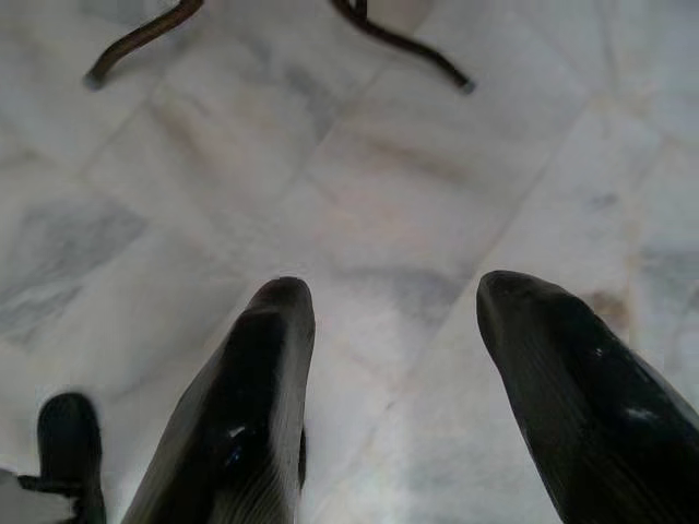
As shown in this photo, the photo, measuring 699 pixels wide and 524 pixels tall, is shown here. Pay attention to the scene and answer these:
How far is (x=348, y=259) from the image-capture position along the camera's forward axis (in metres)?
0.694

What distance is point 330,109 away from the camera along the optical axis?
770 mm

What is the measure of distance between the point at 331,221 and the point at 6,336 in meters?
0.500

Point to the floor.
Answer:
(360, 163)

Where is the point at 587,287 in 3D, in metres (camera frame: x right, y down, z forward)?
(0.400, 0.048, 0.744)

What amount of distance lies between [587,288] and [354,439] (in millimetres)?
461

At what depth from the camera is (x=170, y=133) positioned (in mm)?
737

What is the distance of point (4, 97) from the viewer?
78.3cm

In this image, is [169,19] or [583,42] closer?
[169,19]

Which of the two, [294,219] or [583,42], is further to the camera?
[583,42]

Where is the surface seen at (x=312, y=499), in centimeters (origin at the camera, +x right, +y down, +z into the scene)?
(-5.2, 32.9, 60.3)

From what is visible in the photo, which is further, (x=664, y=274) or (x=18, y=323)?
(x=664, y=274)

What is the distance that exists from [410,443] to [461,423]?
0.268 ft

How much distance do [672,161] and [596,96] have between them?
0.185m

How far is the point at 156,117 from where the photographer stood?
74.9cm

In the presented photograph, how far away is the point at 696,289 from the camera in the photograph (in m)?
0.769

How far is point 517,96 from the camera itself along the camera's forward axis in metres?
0.828

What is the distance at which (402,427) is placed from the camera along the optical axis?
636 mm
